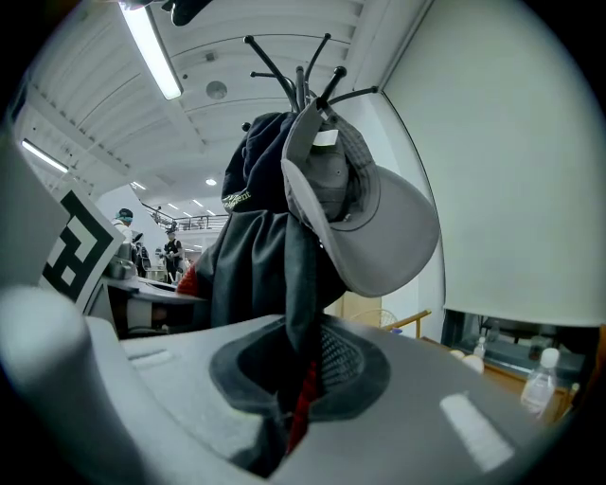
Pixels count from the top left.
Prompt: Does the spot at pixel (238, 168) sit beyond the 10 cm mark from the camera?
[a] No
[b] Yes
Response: b

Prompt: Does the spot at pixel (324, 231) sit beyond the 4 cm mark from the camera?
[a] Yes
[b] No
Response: a

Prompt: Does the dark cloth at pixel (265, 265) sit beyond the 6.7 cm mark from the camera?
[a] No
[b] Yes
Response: b

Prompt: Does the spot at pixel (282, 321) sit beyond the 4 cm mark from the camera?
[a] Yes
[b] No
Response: a

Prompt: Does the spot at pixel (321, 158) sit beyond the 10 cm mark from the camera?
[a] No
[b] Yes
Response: b

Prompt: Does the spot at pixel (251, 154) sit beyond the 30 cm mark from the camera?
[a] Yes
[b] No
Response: b

